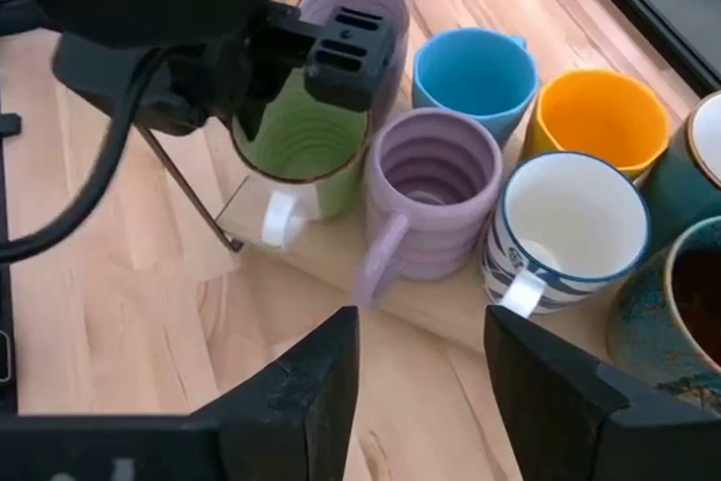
moving the lilac mug @ (430, 178) right: does that increase its distance from the gripper? Write 1 for yes and 0 for no.

1

The lilac mug @ (430, 178) is the target. Which way does the green mug @ (301, 141) have to move in the image to reach it, right or left?

right

Quick question: up or down in the image to get the gripper away from the green mug @ (301, 141)?

down

Moving the gripper 30 centimetres ahead, are its fingertips left short of the green mug @ (301, 141)? Write 1 for yes and 0 for no.

0

